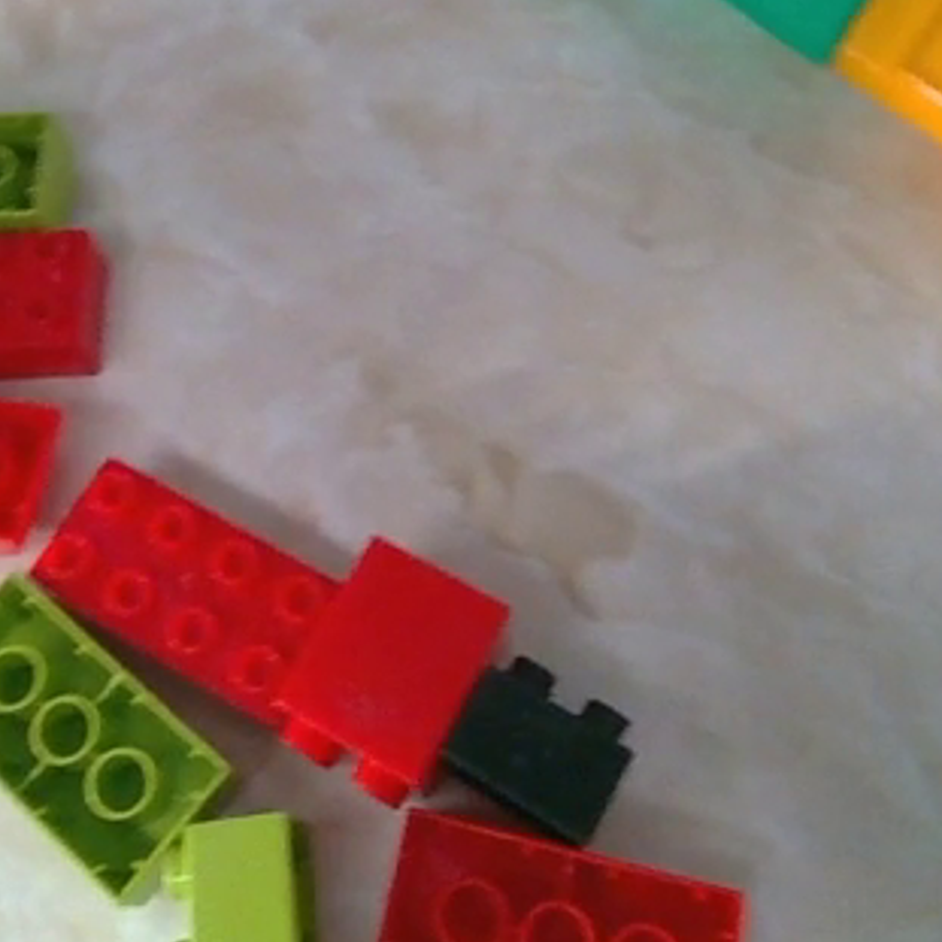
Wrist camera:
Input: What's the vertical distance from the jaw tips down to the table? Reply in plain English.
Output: The drop is 16.6 cm.
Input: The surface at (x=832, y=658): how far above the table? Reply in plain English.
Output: Its height is 0.0 cm.
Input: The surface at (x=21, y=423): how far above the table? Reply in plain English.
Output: Its height is 2.0 cm.
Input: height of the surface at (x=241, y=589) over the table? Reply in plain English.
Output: Its height is 2.2 cm.
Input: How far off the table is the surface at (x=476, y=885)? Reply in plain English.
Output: It's 2.2 cm up.
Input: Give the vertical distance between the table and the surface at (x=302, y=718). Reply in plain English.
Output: Its height is 3.1 cm.
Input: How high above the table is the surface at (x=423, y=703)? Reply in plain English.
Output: It's 3.2 cm up.
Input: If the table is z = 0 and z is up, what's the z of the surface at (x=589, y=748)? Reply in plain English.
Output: It's 3.1 cm up.
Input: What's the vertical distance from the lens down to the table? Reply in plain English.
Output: It's 26.5 cm up.
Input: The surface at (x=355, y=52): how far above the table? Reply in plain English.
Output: Its height is 0.0 cm.
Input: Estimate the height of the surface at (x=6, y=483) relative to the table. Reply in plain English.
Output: Its height is 2.1 cm.
